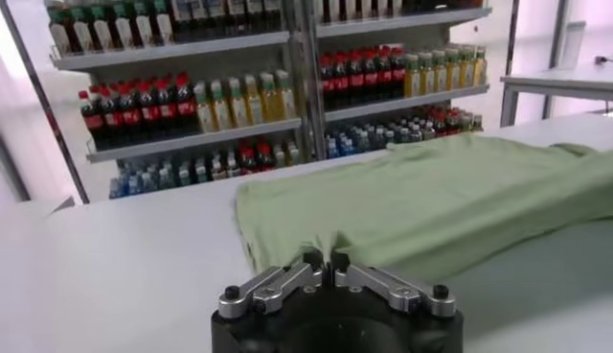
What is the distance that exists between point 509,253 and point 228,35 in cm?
127.8

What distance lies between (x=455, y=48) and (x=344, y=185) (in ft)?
4.589

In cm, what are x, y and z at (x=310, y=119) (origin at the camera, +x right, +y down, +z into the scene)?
(1.1, -24.8, 134.2)

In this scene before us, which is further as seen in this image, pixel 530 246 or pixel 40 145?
pixel 40 145

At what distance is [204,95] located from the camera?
130.5cm

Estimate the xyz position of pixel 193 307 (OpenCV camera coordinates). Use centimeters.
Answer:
(-11.7, 13.2, 31.9)

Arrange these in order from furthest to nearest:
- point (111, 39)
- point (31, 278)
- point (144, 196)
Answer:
point (111, 39) > point (144, 196) > point (31, 278)

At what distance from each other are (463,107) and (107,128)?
1.957m

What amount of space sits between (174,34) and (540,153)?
128.1 centimetres

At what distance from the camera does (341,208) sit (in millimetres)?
436

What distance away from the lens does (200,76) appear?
5.105 ft

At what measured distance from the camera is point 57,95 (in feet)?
5.015

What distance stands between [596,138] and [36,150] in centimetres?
246.4

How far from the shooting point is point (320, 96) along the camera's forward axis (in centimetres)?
129.9

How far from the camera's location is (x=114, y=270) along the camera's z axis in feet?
1.275

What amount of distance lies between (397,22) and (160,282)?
141.7 centimetres

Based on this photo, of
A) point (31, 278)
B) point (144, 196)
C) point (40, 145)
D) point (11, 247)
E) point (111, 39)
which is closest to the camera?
point (31, 278)

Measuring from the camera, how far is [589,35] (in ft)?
7.638

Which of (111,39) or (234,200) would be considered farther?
(111,39)

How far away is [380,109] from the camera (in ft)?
4.859

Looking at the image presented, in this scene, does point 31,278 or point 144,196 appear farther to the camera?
point 144,196

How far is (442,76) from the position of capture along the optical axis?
1.522 metres

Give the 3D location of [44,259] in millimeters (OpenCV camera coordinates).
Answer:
(-359, 111, 424)
